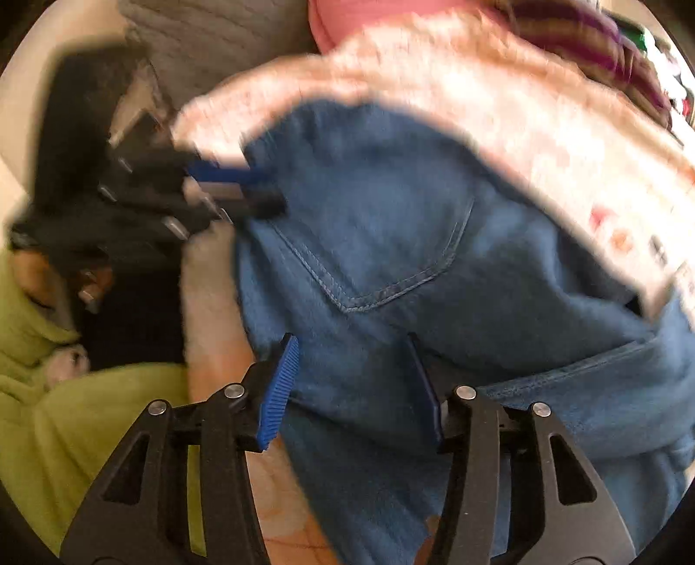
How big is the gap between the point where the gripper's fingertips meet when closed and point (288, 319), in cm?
3.4

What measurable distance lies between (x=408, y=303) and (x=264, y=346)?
2.84 inches

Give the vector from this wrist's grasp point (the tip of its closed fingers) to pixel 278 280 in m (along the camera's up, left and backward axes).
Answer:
(0.035, 0.037, -0.007)

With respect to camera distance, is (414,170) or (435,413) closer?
(435,413)

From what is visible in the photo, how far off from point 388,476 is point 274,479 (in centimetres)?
5.5

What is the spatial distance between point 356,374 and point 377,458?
4.0cm

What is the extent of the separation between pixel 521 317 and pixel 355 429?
3.39 inches

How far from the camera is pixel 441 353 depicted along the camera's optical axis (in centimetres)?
10.9

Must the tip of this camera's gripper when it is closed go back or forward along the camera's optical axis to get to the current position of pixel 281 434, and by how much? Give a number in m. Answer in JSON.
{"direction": "back", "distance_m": 0.023}

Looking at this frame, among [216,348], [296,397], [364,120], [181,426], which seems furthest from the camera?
[364,120]

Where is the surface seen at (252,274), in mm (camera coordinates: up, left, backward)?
(2, 53, -143)

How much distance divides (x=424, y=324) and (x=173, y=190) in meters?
0.17

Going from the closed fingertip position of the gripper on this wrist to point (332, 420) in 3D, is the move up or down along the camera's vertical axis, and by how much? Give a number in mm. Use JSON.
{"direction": "down", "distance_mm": 26}

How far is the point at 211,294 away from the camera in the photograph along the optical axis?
16.0cm

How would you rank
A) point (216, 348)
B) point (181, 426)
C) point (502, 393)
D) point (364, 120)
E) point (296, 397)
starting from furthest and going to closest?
point (364, 120), point (216, 348), point (296, 397), point (502, 393), point (181, 426)

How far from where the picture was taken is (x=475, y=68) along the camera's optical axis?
314 mm

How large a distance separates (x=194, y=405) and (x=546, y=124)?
39.5cm

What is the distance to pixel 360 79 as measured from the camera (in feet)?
1.05

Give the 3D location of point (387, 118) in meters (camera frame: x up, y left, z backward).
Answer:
(0.111, -0.028, -0.162)

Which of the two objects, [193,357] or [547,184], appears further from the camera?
[547,184]

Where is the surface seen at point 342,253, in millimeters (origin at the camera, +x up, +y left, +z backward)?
(13, 3, -138)

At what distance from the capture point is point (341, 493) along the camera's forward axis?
8.6 centimetres

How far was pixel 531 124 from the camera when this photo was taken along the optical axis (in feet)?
0.71

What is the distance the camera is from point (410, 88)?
0.914 ft

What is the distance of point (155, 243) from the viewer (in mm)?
92

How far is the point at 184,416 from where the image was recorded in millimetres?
66

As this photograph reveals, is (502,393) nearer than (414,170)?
Yes
